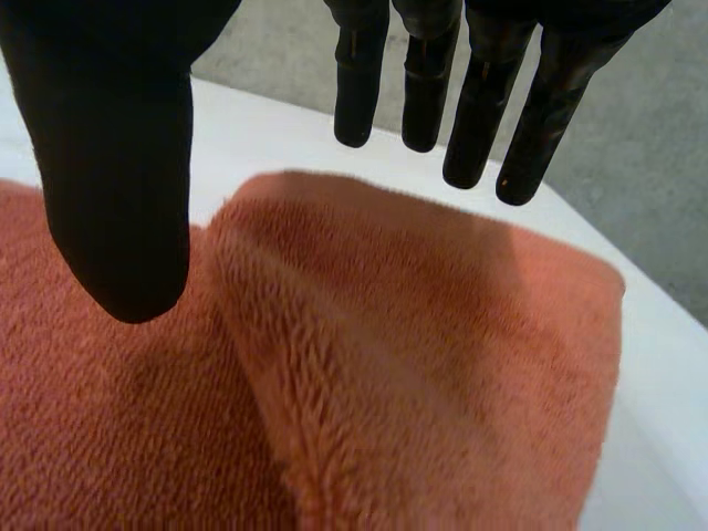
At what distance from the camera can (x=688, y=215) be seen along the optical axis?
632mm

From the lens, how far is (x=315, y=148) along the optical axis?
0.44 meters

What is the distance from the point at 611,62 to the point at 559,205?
0.669 feet

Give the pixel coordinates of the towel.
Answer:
(420,364)

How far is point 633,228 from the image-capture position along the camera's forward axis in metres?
0.65

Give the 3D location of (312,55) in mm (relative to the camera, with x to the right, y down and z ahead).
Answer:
(-47, -257, 540)

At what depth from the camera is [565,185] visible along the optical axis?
61.5cm

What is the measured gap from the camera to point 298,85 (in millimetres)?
557

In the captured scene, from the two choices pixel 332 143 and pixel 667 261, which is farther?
pixel 667 261

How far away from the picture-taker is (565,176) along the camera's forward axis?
1.997 feet

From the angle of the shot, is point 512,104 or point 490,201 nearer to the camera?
point 490,201

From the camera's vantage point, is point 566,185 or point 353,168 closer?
point 353,168

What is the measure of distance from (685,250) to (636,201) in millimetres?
126

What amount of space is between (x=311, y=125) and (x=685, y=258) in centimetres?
60.5

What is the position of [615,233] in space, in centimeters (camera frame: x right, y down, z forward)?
(39.9, -4.2, 65.0)

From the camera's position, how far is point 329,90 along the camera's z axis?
560mm

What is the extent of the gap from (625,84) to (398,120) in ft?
0.95

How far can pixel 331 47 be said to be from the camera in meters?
0.54
